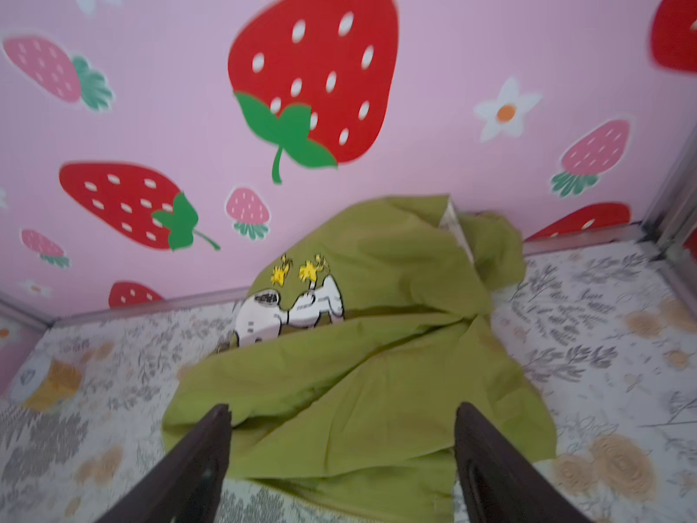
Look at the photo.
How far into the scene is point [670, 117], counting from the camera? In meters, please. 0.307 m
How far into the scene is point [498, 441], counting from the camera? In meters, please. 0.076 m
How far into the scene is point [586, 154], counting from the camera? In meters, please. 0.341 m
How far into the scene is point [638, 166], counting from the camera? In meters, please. 0.349 m
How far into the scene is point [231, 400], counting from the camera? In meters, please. 0.338 m
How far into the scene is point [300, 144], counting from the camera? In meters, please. 0.351 m
